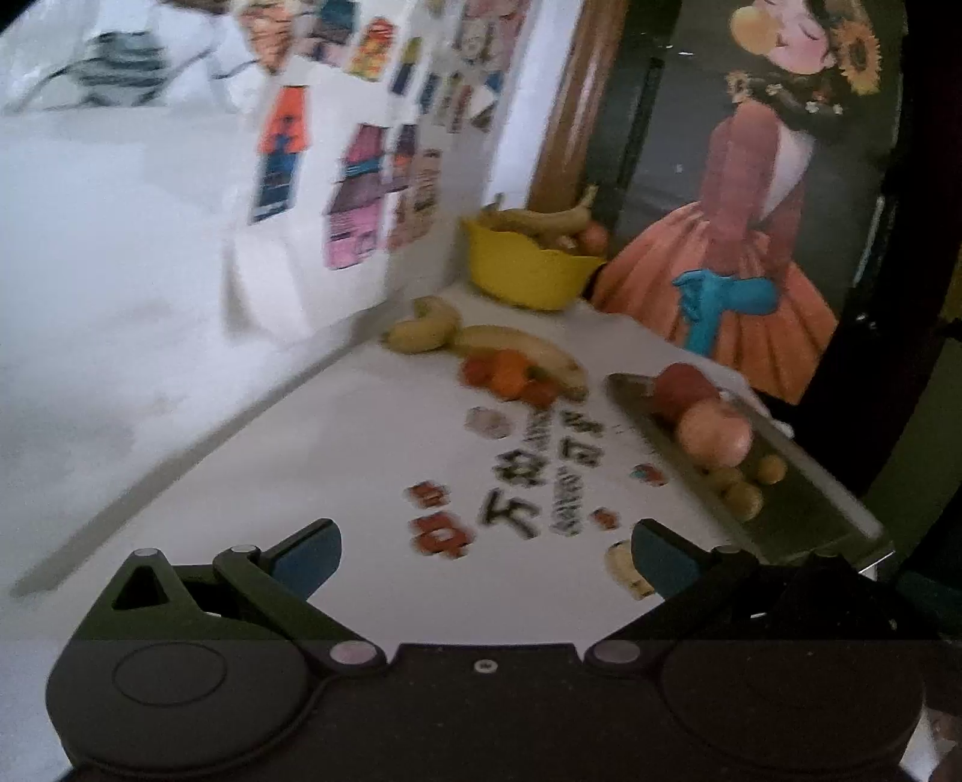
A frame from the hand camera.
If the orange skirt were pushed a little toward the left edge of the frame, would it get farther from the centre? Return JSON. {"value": "no"}
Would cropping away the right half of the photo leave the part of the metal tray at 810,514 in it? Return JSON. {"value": "no"}
